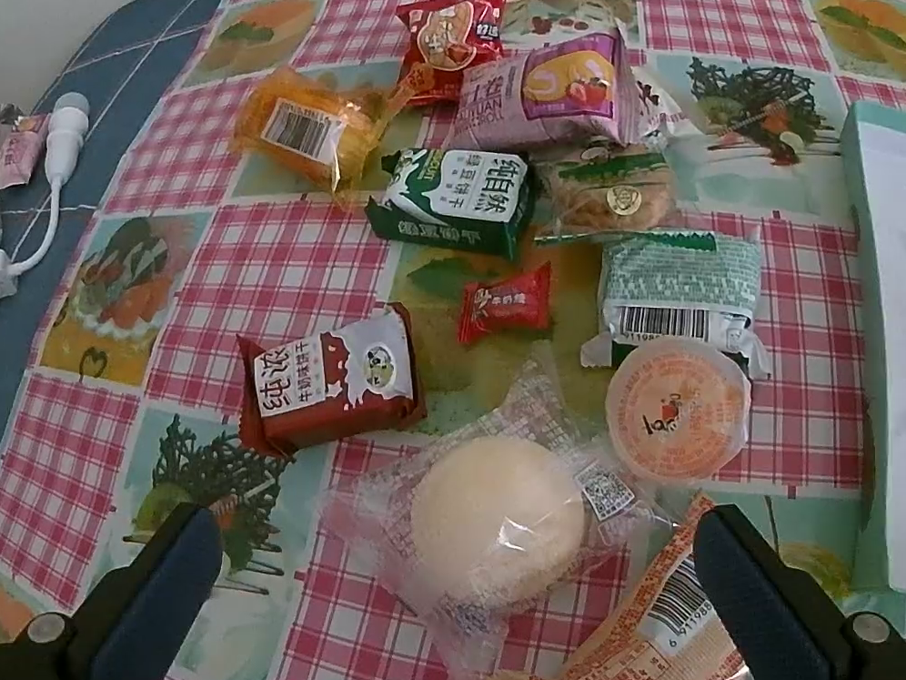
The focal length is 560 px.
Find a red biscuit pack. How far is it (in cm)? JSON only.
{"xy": [330, 387], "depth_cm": 21.3}
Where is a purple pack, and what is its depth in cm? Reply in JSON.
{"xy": [547, 93], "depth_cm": 21.9}
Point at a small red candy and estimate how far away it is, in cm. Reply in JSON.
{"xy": [502, 302], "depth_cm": 22.0}
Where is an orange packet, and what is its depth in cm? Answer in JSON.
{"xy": [639, 670], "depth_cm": 13.5}
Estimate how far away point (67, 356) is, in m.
0.293
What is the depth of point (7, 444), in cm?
27.6
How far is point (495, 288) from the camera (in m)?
0.226
